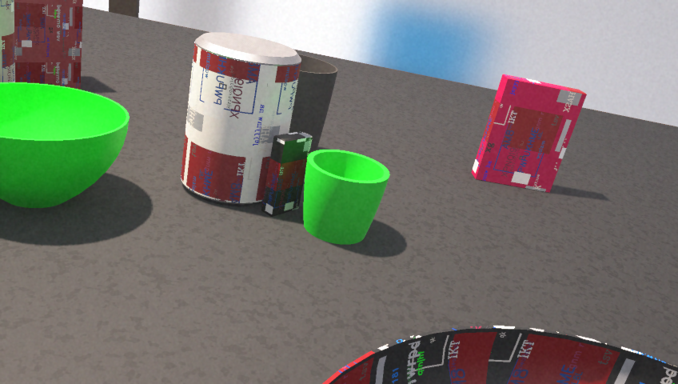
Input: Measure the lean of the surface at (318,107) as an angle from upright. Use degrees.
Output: 3
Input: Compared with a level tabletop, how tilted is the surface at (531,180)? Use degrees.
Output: 90
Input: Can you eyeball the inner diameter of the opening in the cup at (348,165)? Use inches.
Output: 2
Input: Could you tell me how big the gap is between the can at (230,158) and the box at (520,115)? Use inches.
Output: 9
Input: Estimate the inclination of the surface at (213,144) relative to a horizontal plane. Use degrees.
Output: 90
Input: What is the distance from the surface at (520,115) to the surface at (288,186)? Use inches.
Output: 10
